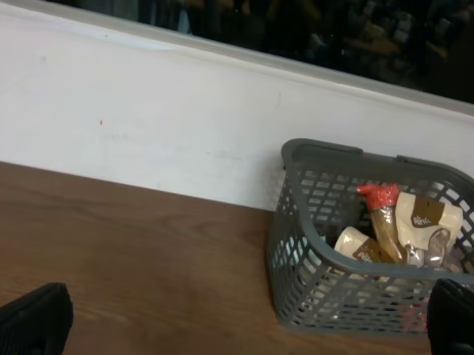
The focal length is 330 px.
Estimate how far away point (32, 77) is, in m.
0.670
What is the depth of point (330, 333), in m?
0.645
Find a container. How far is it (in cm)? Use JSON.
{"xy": [341, 295], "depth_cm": 51.7}
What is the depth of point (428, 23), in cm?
64.6
